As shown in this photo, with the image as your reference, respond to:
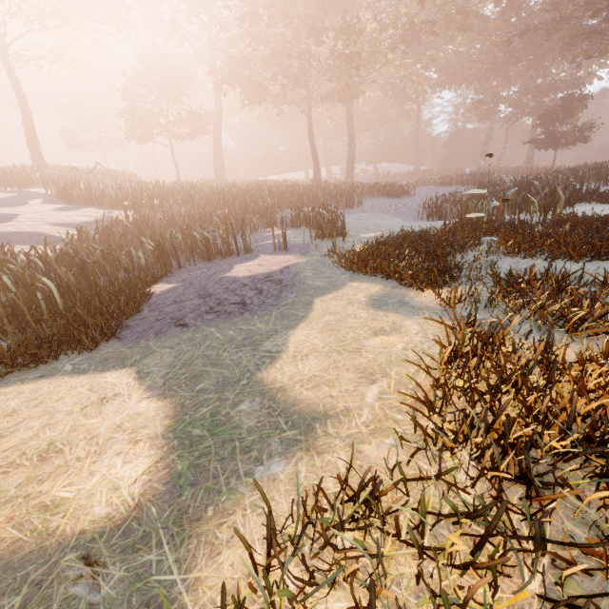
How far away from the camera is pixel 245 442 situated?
9.37ft

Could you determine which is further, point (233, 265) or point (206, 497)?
point (233, 265)

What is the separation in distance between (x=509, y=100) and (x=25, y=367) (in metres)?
60.4

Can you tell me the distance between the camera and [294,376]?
377cm

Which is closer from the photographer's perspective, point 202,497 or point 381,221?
point 202,497

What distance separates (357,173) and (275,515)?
78.6m

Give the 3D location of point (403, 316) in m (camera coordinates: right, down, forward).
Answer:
(1.66, 0.20, 5.09)

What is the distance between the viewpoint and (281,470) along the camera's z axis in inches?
100

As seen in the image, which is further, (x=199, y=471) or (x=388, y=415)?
(x=388, y=415)

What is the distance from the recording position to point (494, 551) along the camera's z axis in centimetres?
171

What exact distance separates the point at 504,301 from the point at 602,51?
36.8 meters

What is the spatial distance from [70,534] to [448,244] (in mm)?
8648

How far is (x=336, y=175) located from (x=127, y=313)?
245 ft

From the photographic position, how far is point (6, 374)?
449cm

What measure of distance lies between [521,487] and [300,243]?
10.6 m

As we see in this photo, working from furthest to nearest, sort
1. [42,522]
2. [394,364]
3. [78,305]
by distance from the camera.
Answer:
[78,305] → [394,364] → [42,522]

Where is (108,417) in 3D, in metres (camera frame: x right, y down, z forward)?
(-2.19, 1.26, 3.41)

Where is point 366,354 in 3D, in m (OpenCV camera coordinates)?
(0.83, 0.67, 4.08)

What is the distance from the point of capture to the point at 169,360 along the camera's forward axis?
4.46 m

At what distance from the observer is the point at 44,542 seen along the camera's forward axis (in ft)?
7.18

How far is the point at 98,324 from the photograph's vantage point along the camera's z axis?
5590mm

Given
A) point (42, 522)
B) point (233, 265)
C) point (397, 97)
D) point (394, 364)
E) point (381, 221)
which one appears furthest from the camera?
point (397, 97)

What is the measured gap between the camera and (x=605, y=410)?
8.21 ft
